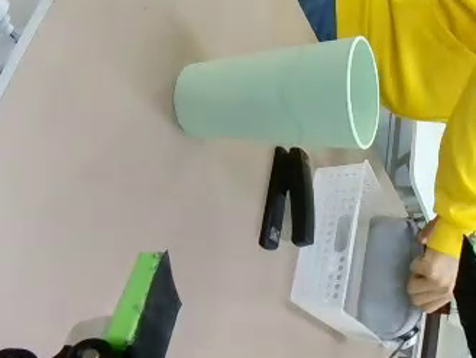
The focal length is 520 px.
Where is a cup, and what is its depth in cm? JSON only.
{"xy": [310, 96], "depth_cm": 37.9}
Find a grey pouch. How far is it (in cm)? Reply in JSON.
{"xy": [387, 313], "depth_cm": 76.0}
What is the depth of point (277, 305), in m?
0.608
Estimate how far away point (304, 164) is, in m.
0.614
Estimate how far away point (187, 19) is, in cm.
46.8
